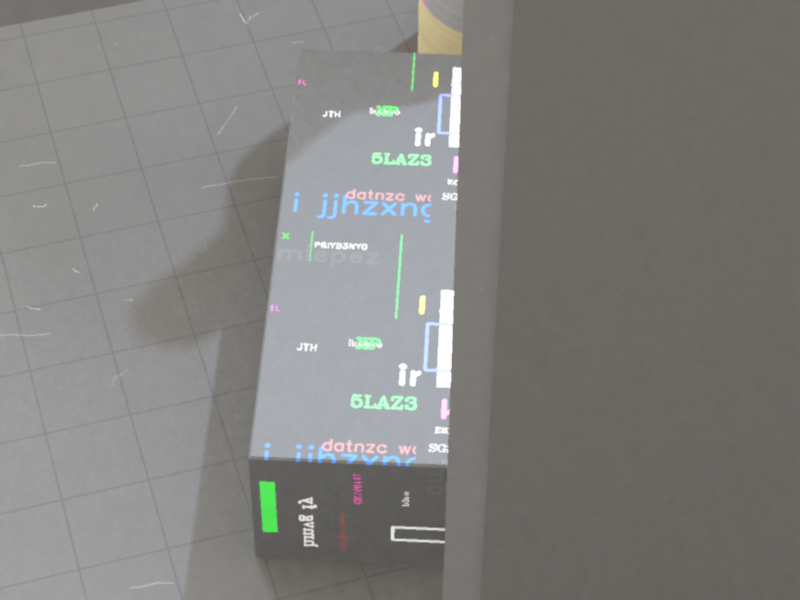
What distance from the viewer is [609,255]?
436mm

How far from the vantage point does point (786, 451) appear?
47.7 centimetres

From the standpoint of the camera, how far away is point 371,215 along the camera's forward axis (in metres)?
0.852

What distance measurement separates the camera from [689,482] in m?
0.488

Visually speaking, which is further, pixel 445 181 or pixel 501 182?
pixel 445 181

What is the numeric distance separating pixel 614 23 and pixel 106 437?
1.631ft

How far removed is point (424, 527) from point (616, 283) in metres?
0.365

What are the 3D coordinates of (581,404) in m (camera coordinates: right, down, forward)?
(0.039, 0.022, 0.471)

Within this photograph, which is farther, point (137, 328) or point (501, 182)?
point (137, 328)

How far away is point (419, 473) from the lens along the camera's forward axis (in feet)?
2.534

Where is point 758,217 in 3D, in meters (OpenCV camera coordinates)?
(0.069, -0.016, 0.425)

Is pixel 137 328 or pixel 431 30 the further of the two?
pixel 431 30

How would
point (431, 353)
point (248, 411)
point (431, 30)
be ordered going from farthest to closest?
point (431, 30), point (248, 411), point (431, 353)

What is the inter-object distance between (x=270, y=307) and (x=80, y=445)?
98 millimetres

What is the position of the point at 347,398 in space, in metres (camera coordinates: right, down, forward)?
(-0.019, 0.035, 0.789)

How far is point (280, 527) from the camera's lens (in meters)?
0.800

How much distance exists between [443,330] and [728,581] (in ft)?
1.013

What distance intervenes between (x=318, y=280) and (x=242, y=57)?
0.684ft

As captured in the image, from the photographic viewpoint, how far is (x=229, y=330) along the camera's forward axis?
0.892 meters

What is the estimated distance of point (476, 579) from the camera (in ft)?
1.715

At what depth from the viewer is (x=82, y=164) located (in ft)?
3.138

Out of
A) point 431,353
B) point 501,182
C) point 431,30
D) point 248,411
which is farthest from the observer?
point 431,30

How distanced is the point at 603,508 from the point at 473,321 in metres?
0.068
